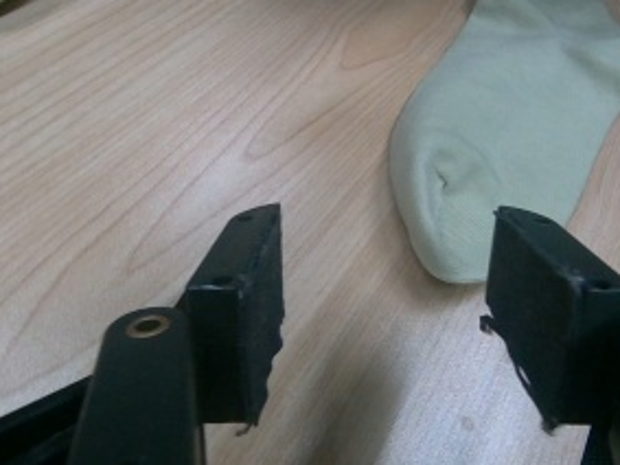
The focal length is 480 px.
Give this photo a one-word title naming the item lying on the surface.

Sock

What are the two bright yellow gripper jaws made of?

The jaws are black, not yellow; their material isn't clear.

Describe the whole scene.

Two dark gripper jaws reach into the view from the lower left and lower right, held apart with nothing between them. Beyond them, a pale green sock lies on a light surface with a wood-grain pattern, running out of view at the upper right.

How much distance lies between the pale green sock seen at (524, 106) and pixel (594, 73), point to point?

around 4.3 centimeters

